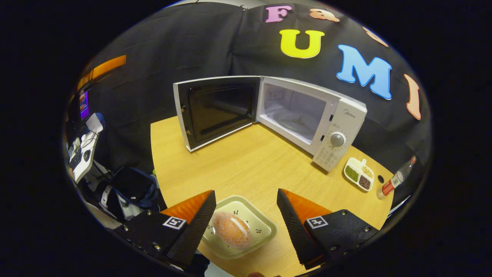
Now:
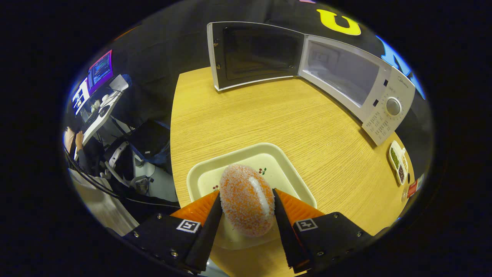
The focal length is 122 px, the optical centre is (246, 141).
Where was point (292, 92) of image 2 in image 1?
[250, 143]
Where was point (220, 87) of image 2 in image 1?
[191, 148]
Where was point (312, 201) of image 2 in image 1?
[275, 227]
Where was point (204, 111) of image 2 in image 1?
[183, 171]
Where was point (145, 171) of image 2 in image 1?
[131, 211]
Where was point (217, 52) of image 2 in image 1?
[185, 117]
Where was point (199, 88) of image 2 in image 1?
[172, 146]
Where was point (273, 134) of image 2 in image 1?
[239, 186]
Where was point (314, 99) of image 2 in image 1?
[269, 145]
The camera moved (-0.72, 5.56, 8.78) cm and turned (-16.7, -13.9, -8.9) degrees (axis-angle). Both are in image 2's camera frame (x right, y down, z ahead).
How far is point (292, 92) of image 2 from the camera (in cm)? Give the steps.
Match in image 1: (250, 143)
Lens distortion: too large to triangulate
Depth: about 31.6 cm
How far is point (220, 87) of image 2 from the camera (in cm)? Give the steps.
Match in image 1: (191, 148)
Lens distortion: too large to triangulate
Depth: about 28.4 cm
